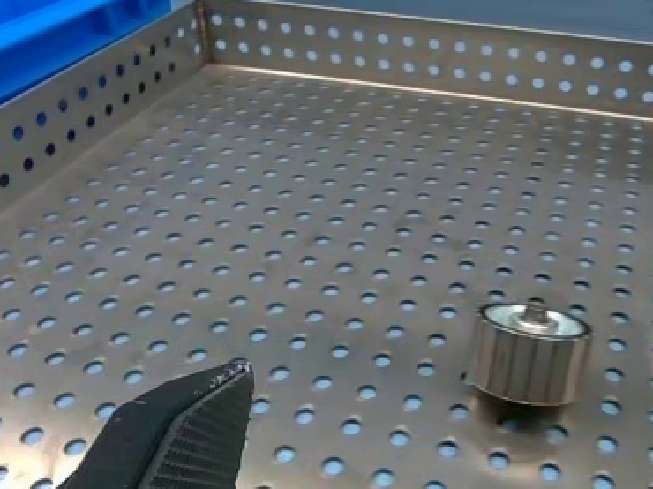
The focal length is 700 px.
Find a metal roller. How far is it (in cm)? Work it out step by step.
Location: (530, 348)
Edges: (473, 339), (583, 367)
Size in pixels = sqrt((583 - 473)^2 + (367 - 339)^2) = 114 px
Actual size: about 3.4 cm
Distance = focal length * actual size / size in pixels = 700 * 3.4 / 114 = 20.9 cm
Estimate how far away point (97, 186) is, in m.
0.34
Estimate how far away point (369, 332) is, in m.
0.26
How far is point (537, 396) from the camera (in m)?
0.21
